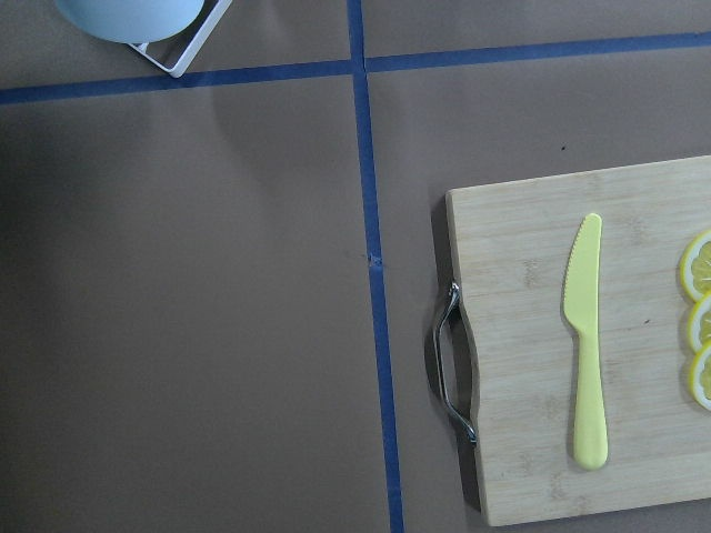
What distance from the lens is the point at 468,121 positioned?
35.5cm

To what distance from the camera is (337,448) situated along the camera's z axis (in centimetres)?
36.7

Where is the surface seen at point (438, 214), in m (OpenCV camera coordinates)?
(0.057, -0.038, 0.359)

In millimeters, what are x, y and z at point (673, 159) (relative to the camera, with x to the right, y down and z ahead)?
(221, -77, 358)

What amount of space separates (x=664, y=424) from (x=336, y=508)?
23.8cm

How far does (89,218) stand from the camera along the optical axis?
0.354 meters

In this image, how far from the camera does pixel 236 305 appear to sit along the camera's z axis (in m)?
0.360

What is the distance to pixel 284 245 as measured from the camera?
35.8 centimetres

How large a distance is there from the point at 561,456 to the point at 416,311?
143 mm

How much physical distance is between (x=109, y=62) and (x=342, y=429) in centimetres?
29.9

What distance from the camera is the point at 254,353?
36.2 cm

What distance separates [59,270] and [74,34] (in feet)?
0.525

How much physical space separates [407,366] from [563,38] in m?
0.251

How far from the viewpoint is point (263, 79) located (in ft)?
1.153

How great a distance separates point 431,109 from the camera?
1.163 ft

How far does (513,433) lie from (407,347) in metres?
0.094

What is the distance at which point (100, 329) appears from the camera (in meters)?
0.359

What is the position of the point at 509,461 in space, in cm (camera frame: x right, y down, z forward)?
(10.6, 13.3, 35.9)
